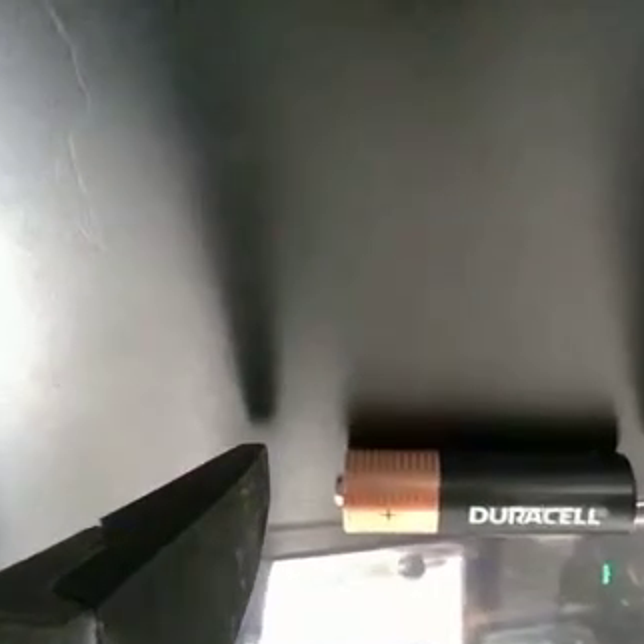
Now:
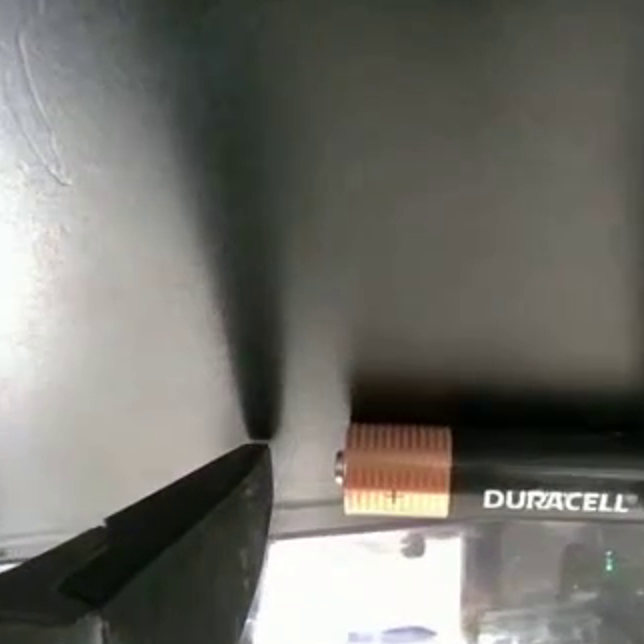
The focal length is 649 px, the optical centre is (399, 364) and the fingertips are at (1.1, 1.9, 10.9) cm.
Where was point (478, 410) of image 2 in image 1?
[465, 438]
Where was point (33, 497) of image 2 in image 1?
[44, 522]
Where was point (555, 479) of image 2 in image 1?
[534, 495]
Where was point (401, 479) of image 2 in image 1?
[394, 498]
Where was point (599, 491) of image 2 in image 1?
[574, 505]
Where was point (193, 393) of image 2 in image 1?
[196, 410]
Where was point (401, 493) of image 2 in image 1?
[394, 511]
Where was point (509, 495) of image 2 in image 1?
[492, 511]
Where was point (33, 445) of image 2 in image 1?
[44, 470]
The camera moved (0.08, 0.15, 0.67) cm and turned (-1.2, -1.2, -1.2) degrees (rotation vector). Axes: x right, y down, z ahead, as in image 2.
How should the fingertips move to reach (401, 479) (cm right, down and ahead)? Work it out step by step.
In image 1: (394, 498)
Lens distortion: small
With the camera's turn undone = (394, 498) rotated by (1.2, 1.2, 1.2) degrees = (405, 484)
Disparity in y = 484 - 479 = 5 px, too small to triangulate
Estimated depth ≈ 9.9 cm
Right of the camera = (x - centre x) × depth / focal length = (401 - 399) × 9.9 / 649 = 0.0 cm
Down from the camera = (y - centre y) × depth / focal length = (479 - 364) × 9.9 / 649 = 1.8 cm
From the fingertips = (right, down, depth) - fingertips = (0.0, 1.8, 9.9) - (1.1, 1.9, 10.9) = (-1.1, -0.1, -1.0) cm
Between the fingers? yes
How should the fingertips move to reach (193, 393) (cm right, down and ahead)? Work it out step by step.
In image 1: (196, 410)
Lens distortion: small
With the camera's turn undone = (196, 410) rotated by (1.2, 1.2, 1.2) degrees = (210, 392)
Disparity in x = 210 - 193 = 17 px
Pixels from centre = 210 - 399 = -189 px
Depth = (focal length × move right - pixels from centre × move ahead) / disparity = (649 × 0.08 - (-189) × 0.67) / 17 = (51.92 - (-126.63)) / 17 = 178.55 / 17 = 10.5 cm
Right of the camera = (x - centre x) × depth / focal length = (193 - 399) × 10.5 / 649 = -3.3 cm
Down from the camera = (y - centre y) × depth / focal length = (393 - 364) × 10.5 / 649 = 0.5 cm
From the fingertips = (right, down, depth) - fingertips = (-3.3, 0.5, 10.5) - (1.1, 1.9, 10.9) = (-4.4, -1.4, -0.4) cm
Between the fingers? maybe
